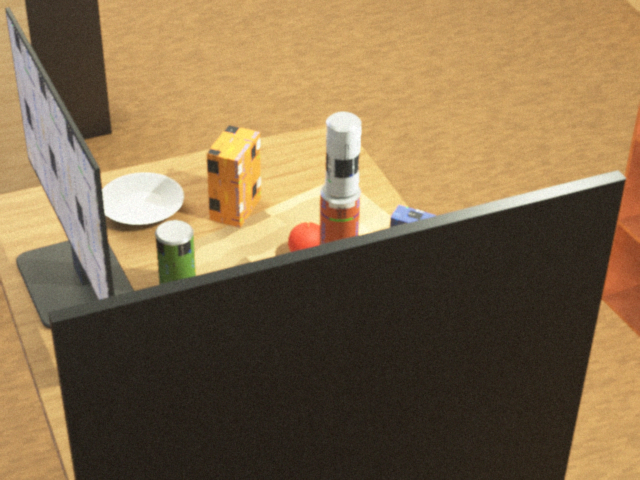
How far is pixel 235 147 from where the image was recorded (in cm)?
235.9

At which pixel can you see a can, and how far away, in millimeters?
[342,154], 2001 millimeters

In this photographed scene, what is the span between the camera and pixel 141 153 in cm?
383.5

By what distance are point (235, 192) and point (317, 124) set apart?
1.624m

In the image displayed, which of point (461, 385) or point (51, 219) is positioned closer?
point (461, 385)

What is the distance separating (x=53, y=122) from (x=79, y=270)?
31.5 cm

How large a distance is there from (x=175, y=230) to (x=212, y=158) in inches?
7.47

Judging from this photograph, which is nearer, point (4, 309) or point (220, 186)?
point (220, 186)

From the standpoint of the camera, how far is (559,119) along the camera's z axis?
4011mm

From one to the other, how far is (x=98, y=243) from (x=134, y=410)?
1.299 ft

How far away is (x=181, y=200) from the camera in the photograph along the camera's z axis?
244.9cm

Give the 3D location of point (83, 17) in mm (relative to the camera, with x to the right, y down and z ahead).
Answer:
(-668, -628, 3636)

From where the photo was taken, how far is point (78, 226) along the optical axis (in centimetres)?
209.8

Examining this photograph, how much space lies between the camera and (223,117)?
13.096ft

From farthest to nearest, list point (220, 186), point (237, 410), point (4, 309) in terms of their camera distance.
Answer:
point (4, 309) → point (220, 186) → point (237, 410)

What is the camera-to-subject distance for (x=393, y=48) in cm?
433.2

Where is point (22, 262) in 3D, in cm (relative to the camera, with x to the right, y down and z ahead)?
(-53.7, 4.1, 232.2)

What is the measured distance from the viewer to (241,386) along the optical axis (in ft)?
5.599
